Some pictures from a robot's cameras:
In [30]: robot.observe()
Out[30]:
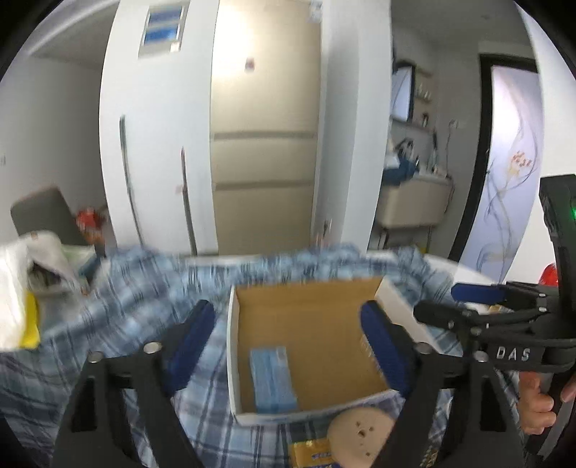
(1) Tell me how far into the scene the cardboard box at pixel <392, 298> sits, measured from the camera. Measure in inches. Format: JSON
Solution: {"value_in": 12.0}
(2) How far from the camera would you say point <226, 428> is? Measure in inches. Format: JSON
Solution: {"value_in": 6.2}
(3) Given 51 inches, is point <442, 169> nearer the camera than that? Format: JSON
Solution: {"value": false}
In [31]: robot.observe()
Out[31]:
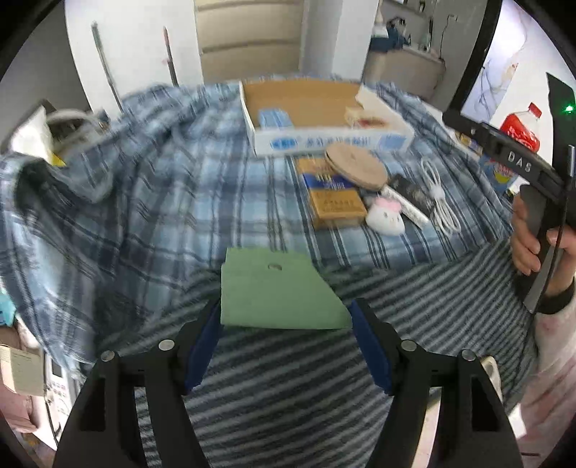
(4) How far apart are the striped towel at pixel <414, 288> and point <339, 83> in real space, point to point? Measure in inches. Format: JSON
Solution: {"value_in": 15.2}
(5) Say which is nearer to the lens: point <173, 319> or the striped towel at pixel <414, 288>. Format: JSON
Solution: {"value": "point <173, 319>"}
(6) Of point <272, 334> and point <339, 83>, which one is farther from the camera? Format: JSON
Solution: {"value": "point <339, 83>"}
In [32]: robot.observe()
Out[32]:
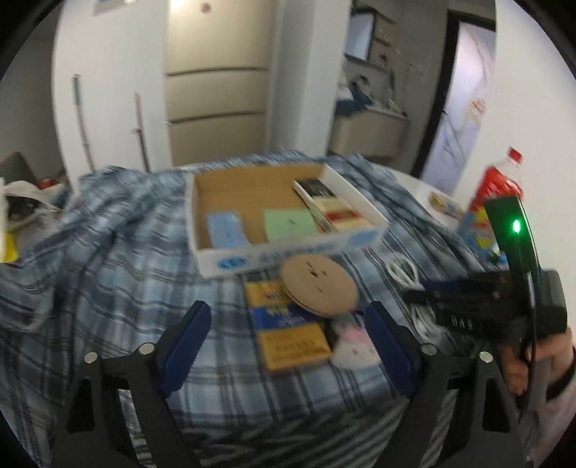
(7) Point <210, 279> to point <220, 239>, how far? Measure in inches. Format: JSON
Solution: {"value_in": 1.7}
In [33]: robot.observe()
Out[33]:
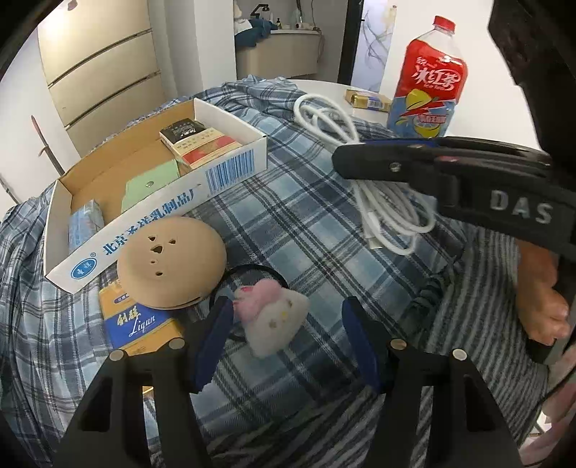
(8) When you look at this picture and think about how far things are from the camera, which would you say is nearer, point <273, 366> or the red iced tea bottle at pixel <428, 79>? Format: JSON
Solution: {"value": "point <273, 366>"}
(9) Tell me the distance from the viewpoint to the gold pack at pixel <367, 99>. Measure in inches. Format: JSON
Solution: {"value_in": 12.6}
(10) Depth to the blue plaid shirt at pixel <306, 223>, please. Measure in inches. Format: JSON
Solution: {"value_in": 7.2}
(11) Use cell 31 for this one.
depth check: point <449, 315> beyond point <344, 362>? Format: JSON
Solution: {"value": true}
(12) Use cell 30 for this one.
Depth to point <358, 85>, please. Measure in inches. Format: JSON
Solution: {"value_in": 38.6}
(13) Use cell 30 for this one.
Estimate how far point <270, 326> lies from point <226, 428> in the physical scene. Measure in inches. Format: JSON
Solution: {"value_in": 6.1}
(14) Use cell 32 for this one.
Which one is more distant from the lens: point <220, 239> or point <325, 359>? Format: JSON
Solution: {"value": "point <220, 239>"}
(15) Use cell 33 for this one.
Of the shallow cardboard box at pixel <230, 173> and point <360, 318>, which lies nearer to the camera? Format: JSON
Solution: {"value": "point <360, 318>"}
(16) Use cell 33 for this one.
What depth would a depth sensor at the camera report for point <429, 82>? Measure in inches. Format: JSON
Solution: {"value_in": 7.0}
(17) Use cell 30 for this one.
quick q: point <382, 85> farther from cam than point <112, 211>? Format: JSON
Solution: {"value": false}
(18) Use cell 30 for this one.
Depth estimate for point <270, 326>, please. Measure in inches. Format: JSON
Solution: {"value_in": 11.3}
